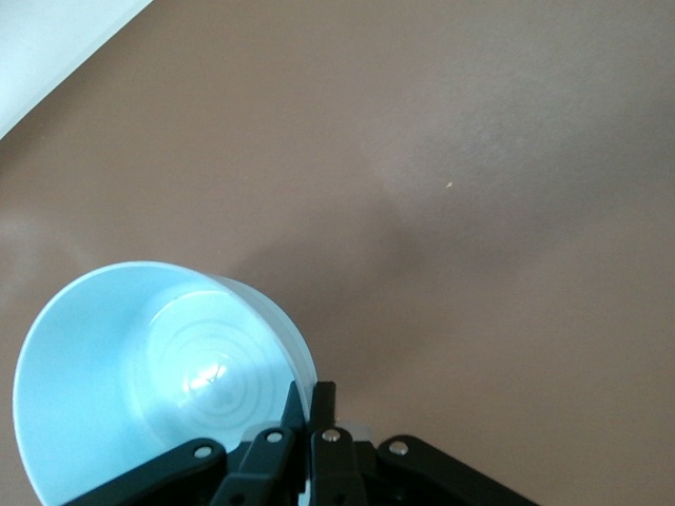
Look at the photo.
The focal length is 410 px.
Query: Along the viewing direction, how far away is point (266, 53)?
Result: 32.9 centimeters
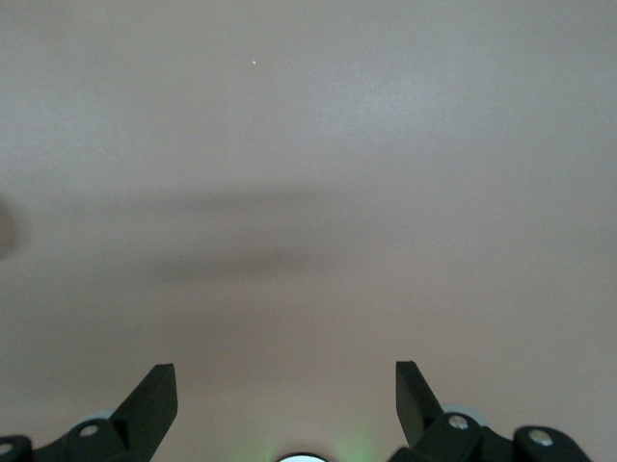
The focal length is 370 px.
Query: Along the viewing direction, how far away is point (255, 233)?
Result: 59.5 centimeters
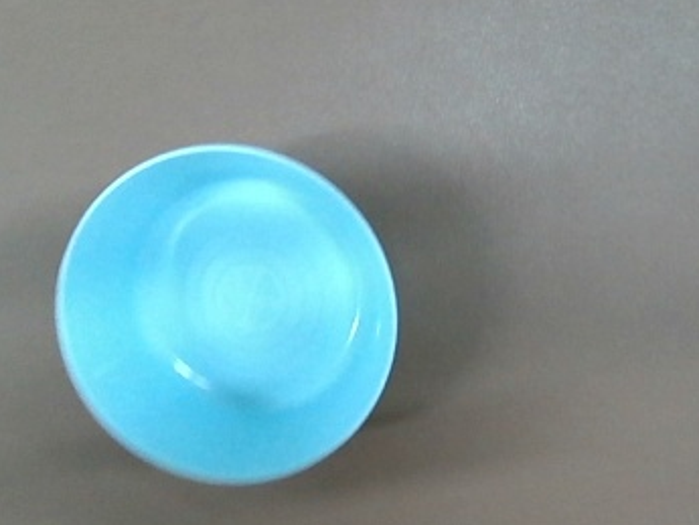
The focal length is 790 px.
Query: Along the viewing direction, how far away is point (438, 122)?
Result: 30.2 centimeters
